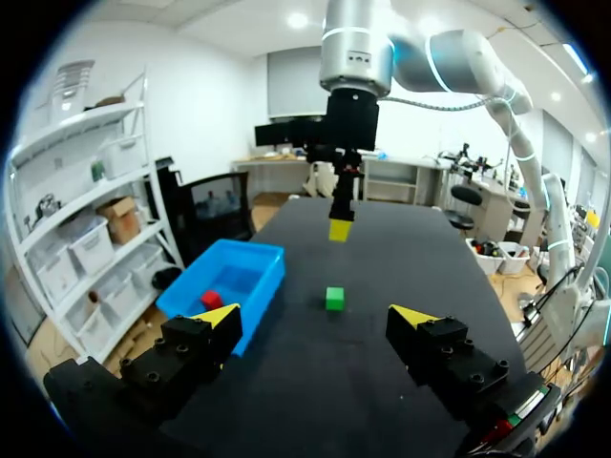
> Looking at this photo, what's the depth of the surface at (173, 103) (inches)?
Approx. 52.4 inches
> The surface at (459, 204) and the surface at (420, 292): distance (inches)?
Approx. 88.5 inches
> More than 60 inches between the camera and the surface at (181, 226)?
No
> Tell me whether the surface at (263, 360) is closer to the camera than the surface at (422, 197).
Yes
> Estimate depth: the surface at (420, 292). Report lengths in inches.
Approx. 14.9 inches
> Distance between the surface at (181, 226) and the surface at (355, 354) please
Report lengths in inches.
Approx. 48.2 inches
